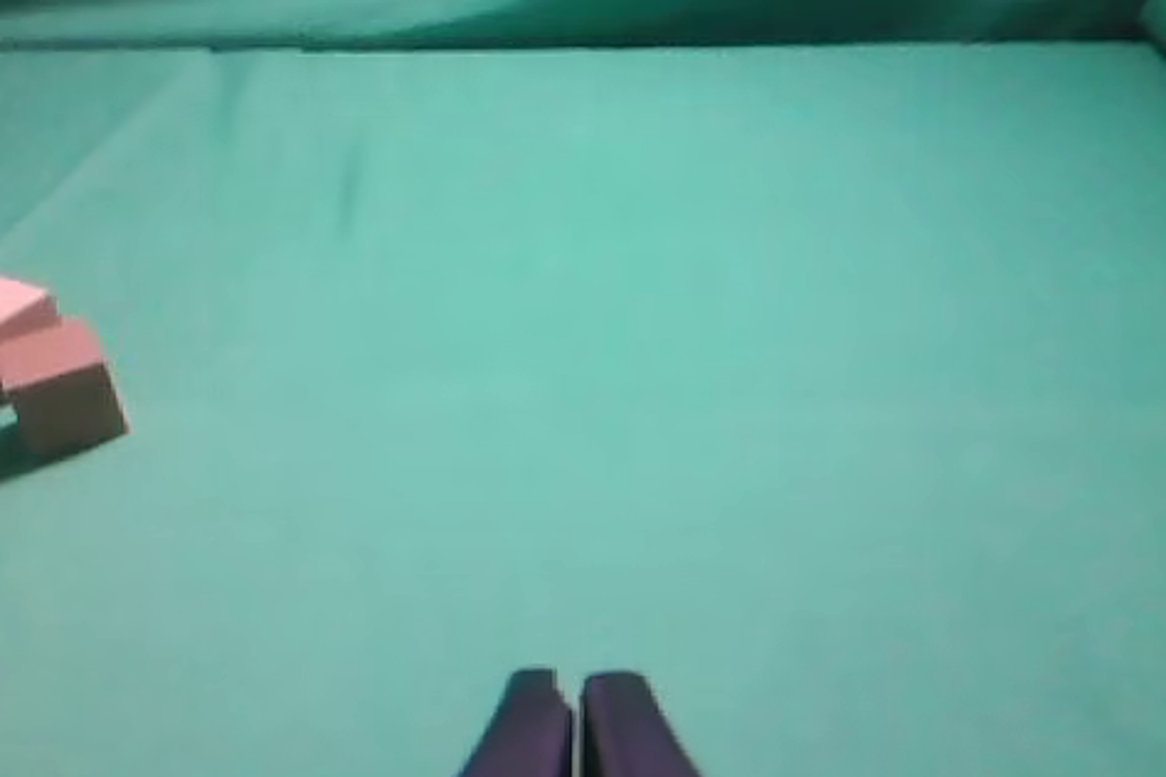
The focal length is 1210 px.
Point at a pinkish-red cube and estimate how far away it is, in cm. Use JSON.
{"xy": [55, 371], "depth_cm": 36.8}
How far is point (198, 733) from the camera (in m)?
0.281
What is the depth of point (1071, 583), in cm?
30.3
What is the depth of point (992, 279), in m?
0.425
